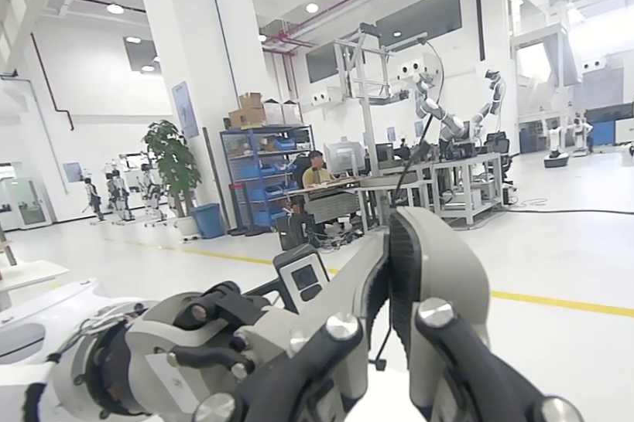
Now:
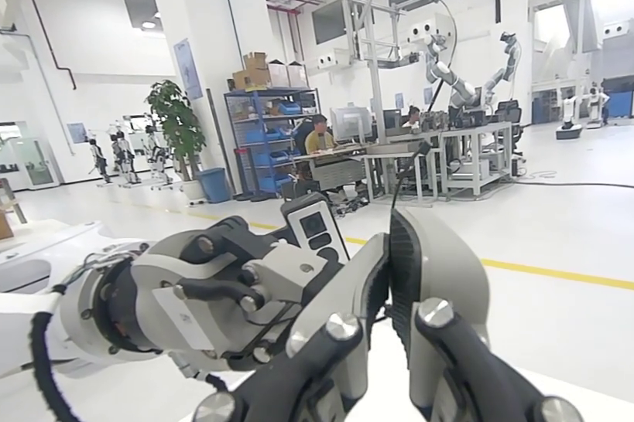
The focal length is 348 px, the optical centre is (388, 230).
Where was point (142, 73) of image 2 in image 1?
[139, 114]
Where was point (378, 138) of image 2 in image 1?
[372, 171]
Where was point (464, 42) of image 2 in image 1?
[451, 78]
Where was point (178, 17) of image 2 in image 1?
[176, 62]
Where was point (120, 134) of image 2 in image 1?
[115, 173]
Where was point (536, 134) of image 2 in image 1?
[524, 164]
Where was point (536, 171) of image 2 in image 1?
[527, 200]
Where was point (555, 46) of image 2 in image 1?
[538, 81]
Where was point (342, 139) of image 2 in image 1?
[336, 173]
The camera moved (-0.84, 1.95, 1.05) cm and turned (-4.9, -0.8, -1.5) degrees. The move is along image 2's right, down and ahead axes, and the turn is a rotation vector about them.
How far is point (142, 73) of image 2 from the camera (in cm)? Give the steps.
In image 1: (139, 114)
Lens distortion: small
Without the rotation = (139, 114) rotated by (4.9, 0.8, 1.5) degrees = (142, 75)
Parallax in y = 75 - 73 = 2 px, too small to triangulate
Estimated depth ≈ 688.6 cm
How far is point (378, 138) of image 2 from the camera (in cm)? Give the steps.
In image 1: (372, 171)
Lens distortion: small
Without the rotation = (372, 171) rotated by (4.9, 0.8, 1.5) degrees = (379, 140)
Parallax in y = 140 - 138 = 2 px, too small to triangulate
Estimated depth ≈ 413.2 cm
